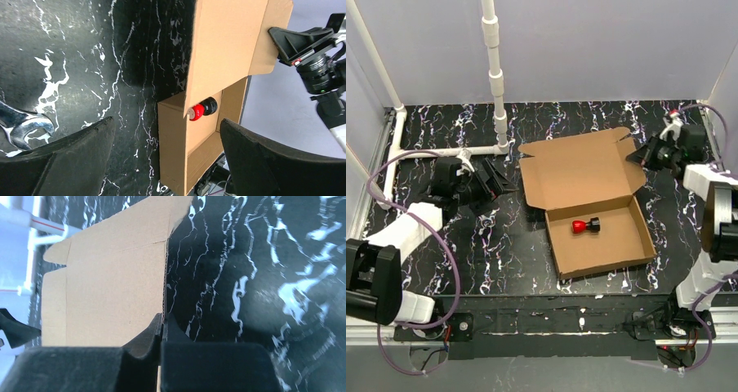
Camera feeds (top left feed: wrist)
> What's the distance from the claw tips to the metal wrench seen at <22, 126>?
12.8 centimetres
